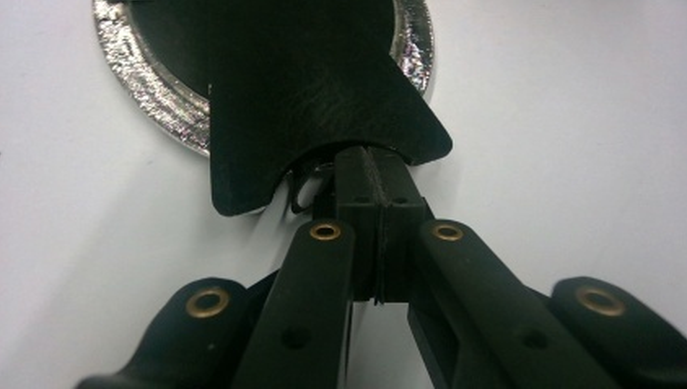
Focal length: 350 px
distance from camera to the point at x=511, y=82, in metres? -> I'd say 0.138 m.
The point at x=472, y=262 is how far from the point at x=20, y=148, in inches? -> They're about 5.5 in apart.
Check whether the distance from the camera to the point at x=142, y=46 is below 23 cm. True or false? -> true
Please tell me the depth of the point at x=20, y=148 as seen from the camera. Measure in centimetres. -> Maybe 11.2 cm.
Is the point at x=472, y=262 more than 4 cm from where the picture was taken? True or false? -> true
